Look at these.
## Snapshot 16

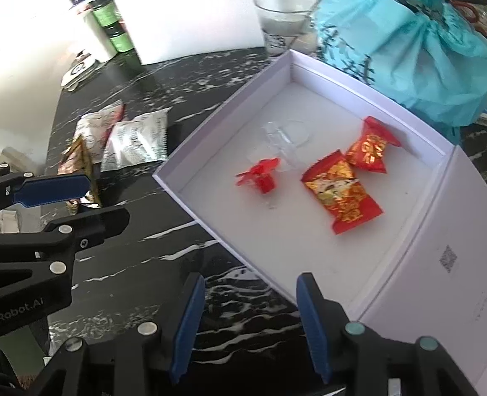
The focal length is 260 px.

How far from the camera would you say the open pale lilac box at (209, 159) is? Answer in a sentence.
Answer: The open pale lilac box at (209, 159) appears at a camera distance of 294 millimeters.
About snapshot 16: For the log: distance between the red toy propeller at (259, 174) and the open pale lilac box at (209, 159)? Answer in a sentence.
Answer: The direct distance between the red toy propeller at (259, 174) and the open pale lilac box at (209, 159) works out to 69 millimeters.
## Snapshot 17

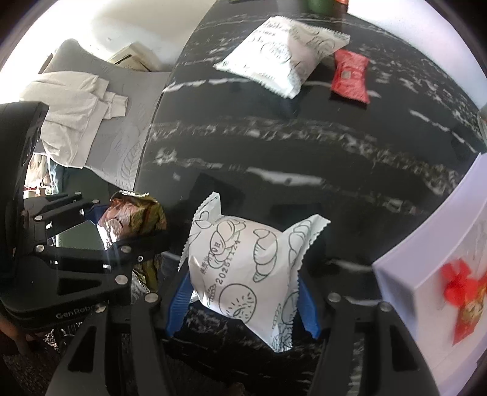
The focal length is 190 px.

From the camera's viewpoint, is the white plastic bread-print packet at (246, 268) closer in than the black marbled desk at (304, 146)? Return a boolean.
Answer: True
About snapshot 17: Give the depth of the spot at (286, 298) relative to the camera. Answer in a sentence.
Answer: The camera is separated from the spot at (286, 298) by 83 millimeters.
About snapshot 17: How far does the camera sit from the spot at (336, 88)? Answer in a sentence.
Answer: The distance between the lens and the spot at (336, 88) is 123 millimeters.
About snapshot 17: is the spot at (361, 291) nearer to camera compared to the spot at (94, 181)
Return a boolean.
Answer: True
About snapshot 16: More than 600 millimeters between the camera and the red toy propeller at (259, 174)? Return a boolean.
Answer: False
